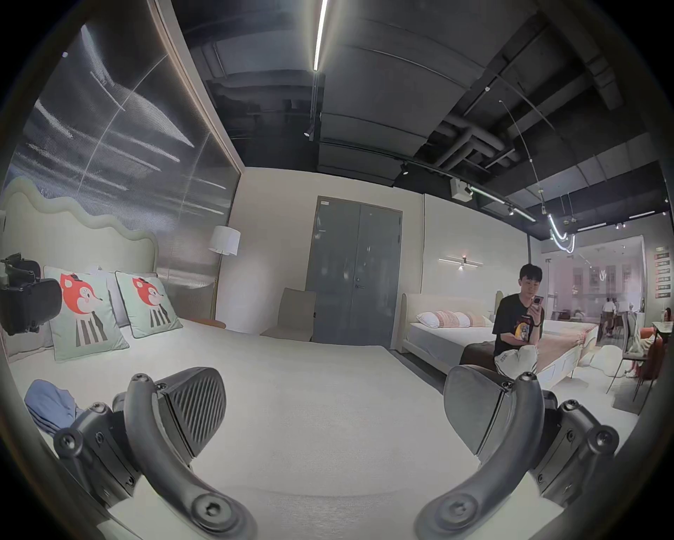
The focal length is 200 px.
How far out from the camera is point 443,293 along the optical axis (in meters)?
3.188

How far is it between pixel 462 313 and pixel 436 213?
1830 millimetres

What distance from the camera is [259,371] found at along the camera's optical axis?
0.756m

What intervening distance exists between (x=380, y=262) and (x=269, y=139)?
3.011m

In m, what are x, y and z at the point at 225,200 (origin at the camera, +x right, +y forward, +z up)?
(-1.688, 2.604, 1.062)

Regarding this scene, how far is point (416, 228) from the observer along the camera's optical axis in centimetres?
322.8

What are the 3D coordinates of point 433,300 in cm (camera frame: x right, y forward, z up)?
(154.7, 296.1, -46.6)

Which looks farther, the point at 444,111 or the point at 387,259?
the point at 387,259

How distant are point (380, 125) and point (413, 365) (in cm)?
299.5

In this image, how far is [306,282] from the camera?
9.581 feet

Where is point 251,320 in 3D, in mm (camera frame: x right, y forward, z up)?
(-1272, 2729, -725)

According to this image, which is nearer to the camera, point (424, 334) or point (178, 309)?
point (178, 309)

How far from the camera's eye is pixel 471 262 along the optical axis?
3309 millimetres

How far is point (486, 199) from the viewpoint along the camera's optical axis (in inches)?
131.10

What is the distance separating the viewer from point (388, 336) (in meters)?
3.040

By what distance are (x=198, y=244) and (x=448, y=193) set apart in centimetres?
434.2

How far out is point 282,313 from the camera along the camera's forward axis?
2.028 metres

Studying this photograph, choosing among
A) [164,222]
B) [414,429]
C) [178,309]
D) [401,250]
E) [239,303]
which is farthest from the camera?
[401,250]

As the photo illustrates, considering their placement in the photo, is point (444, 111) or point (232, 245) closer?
point (444, 111)

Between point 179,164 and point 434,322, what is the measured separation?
3583 mm

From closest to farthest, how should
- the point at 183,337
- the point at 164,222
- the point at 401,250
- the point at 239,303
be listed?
the point at 183,337 → the point at 164,222 → the point at 239,303 → the point at 401,250

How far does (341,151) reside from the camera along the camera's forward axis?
98.49 inches

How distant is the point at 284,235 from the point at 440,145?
3.243 m
